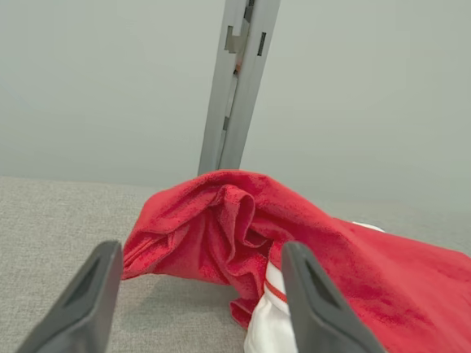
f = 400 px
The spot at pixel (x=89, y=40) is 3.5 inches above the tabletop.
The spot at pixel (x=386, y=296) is 2.8 inches above the tabletop.
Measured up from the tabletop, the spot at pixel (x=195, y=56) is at 3.3 inches.
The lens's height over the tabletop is 7.6 inches.
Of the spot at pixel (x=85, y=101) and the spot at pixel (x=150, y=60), the spot at pixel (x=150, y=60) is higher.
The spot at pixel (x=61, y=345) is 5.2 inches above the tabletop.
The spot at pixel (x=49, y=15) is 4.5 inches above the tabletop.
